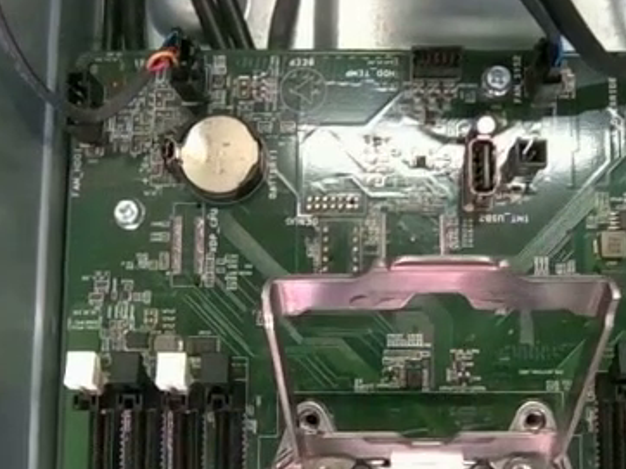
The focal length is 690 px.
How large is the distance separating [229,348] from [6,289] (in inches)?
2.03

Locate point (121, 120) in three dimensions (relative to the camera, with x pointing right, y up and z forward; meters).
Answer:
(-0.049, 0.029, 0.188)

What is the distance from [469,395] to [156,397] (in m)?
0.076

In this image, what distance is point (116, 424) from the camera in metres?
0.169

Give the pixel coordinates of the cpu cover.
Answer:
[438,291]

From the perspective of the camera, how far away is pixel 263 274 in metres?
0.177

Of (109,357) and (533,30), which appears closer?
(109,357)

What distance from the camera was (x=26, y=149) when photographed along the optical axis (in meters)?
0.172

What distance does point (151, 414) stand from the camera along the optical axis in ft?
0.549

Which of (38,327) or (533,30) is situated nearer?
(38,327)

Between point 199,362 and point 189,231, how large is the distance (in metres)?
0.038

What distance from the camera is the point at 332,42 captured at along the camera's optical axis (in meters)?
0.203

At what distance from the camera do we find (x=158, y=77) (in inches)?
7.46

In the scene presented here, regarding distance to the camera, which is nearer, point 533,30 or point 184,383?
point 184,383

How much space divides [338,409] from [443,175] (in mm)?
65

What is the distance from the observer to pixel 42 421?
168mm

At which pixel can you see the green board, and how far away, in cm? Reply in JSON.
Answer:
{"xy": [360, 165], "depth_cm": 18.0}

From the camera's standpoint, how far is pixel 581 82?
17.9cm

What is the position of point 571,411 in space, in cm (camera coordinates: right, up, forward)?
(6.4, -4.3, 16.1)
